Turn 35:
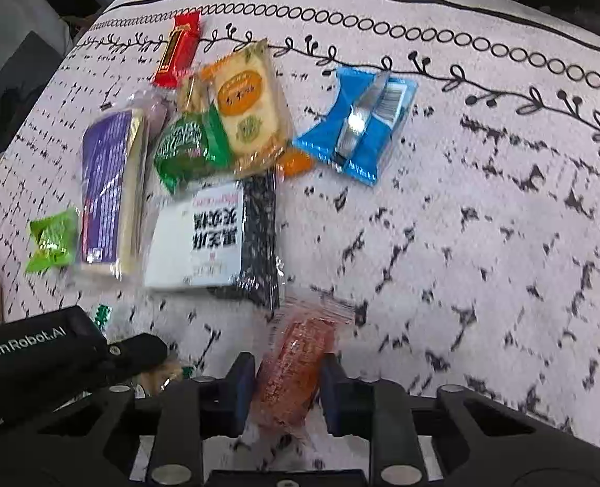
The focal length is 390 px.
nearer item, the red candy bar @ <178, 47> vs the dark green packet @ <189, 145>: the dark green packet
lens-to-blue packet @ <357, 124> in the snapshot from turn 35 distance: 176 mm
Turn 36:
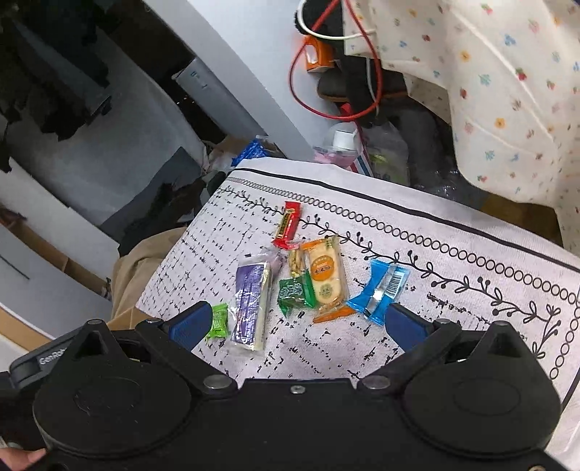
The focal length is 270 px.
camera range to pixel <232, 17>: 611 mm
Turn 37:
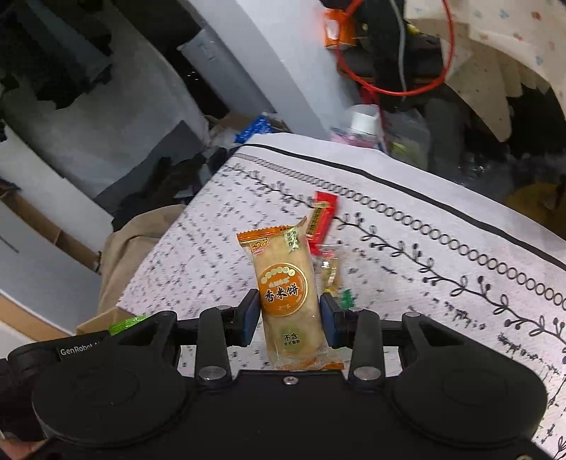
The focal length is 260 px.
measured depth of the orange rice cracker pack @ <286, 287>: 136 mm
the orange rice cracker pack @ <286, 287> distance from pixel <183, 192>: 1419 mm
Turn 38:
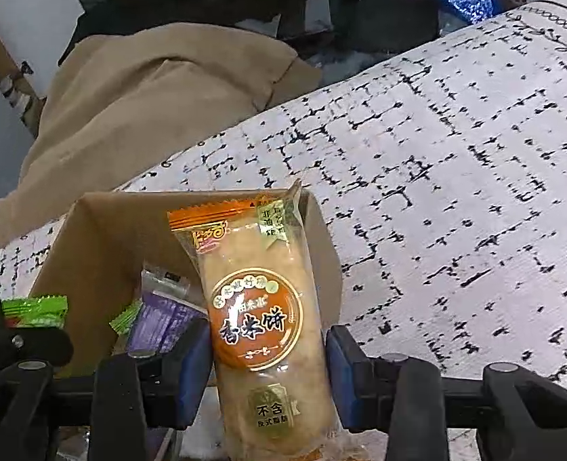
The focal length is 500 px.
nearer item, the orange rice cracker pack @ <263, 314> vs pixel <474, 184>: the orange rice cracker pack @ <263, 314>
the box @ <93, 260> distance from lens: 314 mm
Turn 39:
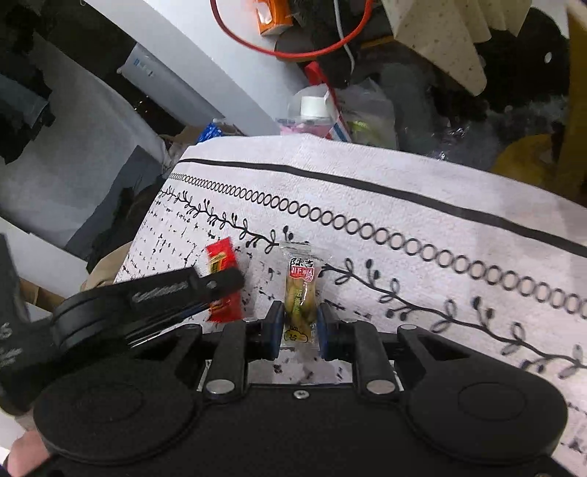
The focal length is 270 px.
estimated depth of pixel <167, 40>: 531 mm
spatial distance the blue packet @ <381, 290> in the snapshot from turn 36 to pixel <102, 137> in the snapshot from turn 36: 2028 mm
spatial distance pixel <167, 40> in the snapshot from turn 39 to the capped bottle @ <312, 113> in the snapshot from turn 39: 465 mm
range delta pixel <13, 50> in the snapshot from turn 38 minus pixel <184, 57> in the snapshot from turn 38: 788 mm
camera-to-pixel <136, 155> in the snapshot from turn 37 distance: 1621 mm
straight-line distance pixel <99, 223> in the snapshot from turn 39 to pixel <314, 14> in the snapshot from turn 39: 1757 mm
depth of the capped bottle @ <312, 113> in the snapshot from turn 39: 589 mm
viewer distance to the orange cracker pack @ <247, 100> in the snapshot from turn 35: 205 mm
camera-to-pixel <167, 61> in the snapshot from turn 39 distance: 641 mm
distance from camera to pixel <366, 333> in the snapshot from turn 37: 78 mm
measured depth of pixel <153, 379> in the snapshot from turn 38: 95 mm
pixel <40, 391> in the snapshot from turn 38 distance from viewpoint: 78 mm
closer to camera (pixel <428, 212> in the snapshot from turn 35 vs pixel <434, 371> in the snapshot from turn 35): pixel <434, 371> in the snapshot from turn 35
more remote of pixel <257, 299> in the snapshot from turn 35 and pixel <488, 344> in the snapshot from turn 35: pixel <257, 299> in the snapshot from turn 35
